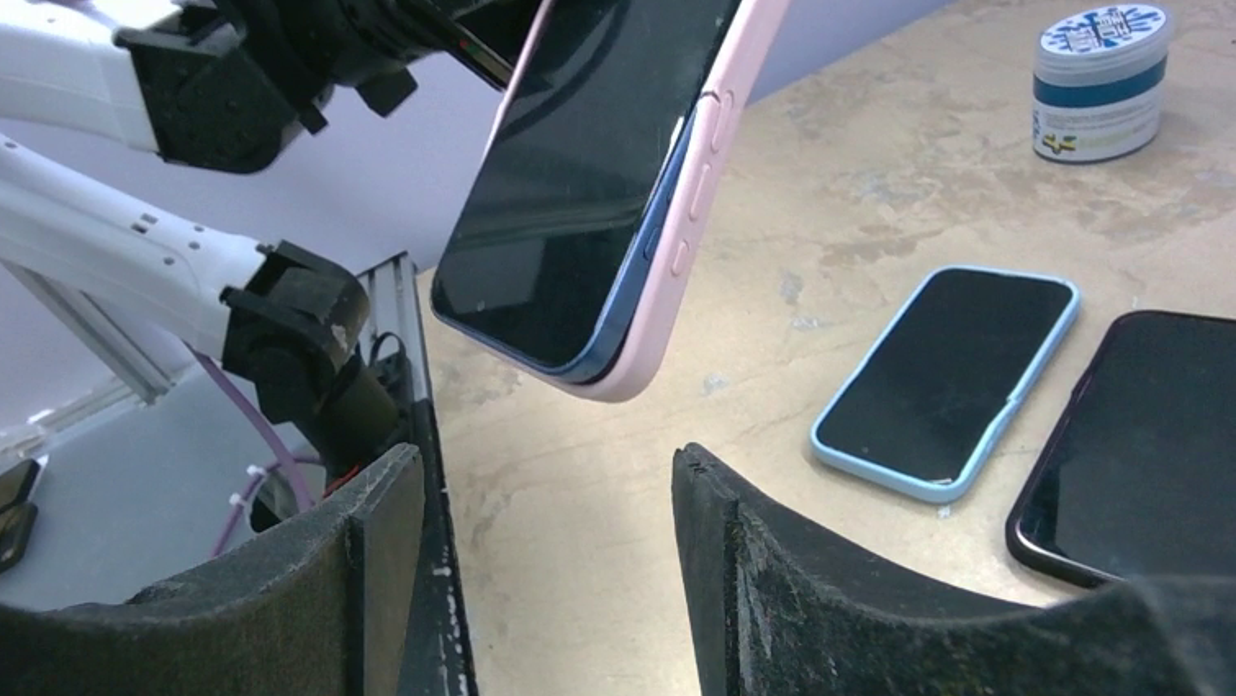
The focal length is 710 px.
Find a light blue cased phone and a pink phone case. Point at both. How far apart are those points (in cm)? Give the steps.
Light blue cased phone: at (945, 382), depth ≈ 34.6 cm
Pink phone case: at (703, 177), depth ≈ 14.2 cm
Gap in the image plane ≈ 16.6 cm
Depth gap = 34.6 - 14.2 = 20.4 cm
Straight-line distance = sqrt(gap in the image plane^2 + depth gap^2) = sqrt(16.6^2 + 20.4^2) = 26.3 cm
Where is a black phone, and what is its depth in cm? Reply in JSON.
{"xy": [1141, 439], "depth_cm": 28.7}
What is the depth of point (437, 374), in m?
0.561
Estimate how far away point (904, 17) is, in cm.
69.8
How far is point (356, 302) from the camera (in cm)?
44.2
